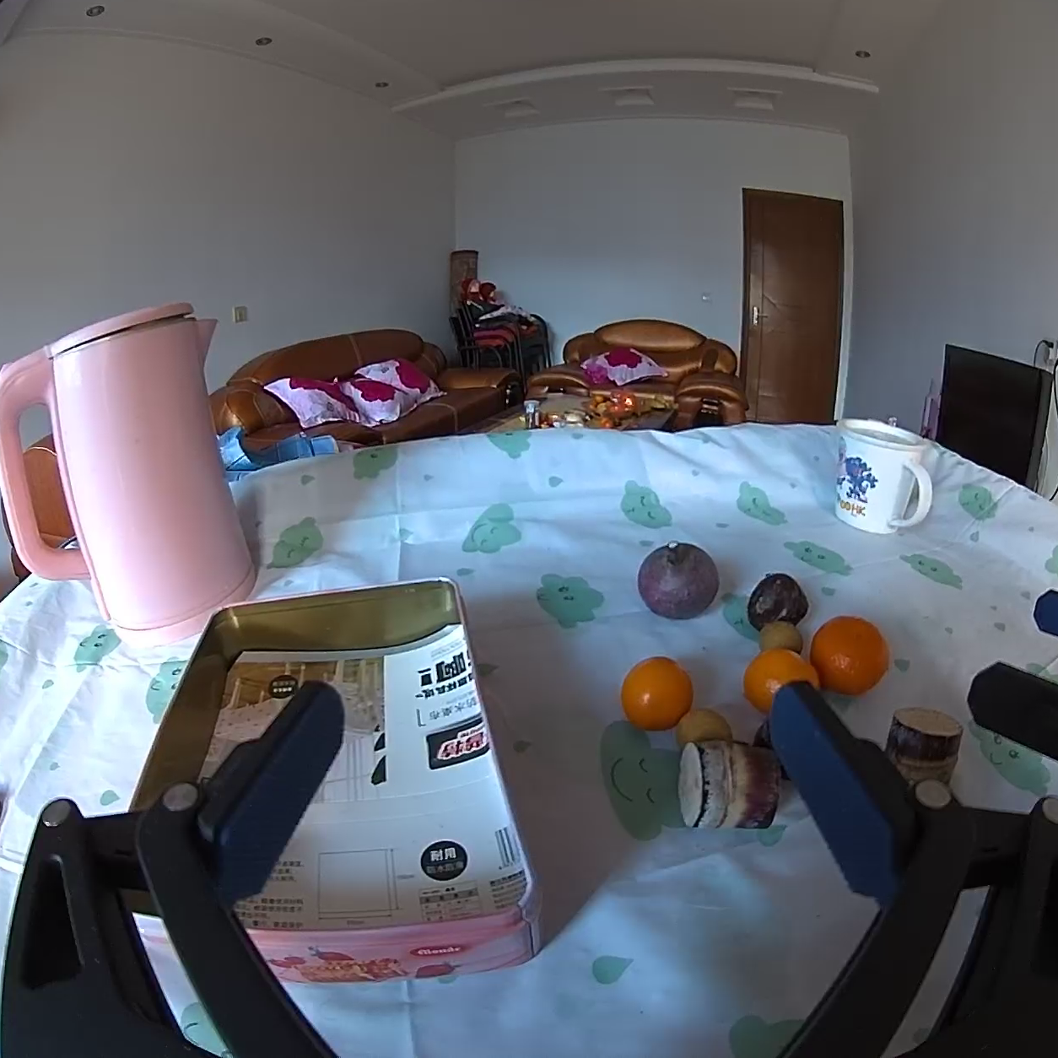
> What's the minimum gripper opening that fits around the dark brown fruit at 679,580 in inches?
Around 2.0 inches
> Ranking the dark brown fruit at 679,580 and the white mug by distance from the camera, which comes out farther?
The white mug
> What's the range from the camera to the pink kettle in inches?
Around 11.1 inches
